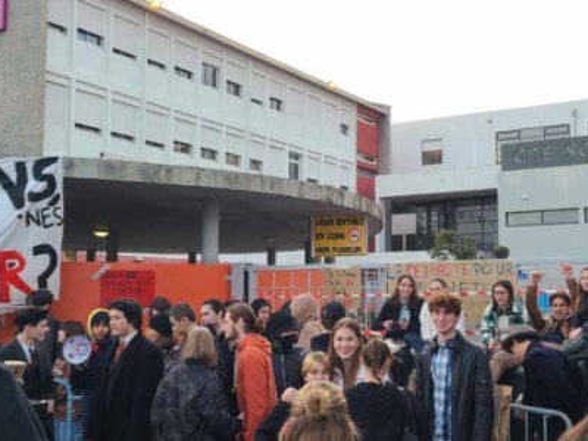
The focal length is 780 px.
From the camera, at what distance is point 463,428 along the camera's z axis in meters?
5.38

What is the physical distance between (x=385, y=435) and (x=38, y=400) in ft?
14.3

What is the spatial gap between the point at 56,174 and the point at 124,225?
8.49 meters

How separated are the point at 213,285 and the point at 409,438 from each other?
9410mm

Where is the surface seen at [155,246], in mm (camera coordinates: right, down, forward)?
(-4880, 908, 27808)

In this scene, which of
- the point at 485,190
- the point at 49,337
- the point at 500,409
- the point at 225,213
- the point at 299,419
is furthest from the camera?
the point at 485,190

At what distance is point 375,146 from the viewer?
4628 centimetres

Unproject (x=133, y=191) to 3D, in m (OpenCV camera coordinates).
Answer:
(-2.83, -0.51, 13.92)

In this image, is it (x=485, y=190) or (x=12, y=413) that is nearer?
(x=12, y=413)

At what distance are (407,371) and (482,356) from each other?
167 cm

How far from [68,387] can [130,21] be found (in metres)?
23.7

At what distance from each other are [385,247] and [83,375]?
40852mm

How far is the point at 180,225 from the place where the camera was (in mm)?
20033

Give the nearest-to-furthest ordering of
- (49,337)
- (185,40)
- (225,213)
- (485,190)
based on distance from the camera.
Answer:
(49,337)
(225,213)
(185,40)
(485,190)

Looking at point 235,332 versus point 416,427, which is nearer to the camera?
point 416,427

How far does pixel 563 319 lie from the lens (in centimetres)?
770

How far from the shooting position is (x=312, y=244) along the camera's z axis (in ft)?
59.3

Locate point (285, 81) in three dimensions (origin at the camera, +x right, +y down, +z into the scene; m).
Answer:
(-0.38, -6.76, 37.92)

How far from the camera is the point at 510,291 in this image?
8.35 m

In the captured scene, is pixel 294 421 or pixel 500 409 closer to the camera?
pixel 294 421

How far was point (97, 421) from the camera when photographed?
6.36 meters

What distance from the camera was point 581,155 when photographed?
3467 cm

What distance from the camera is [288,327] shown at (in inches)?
248
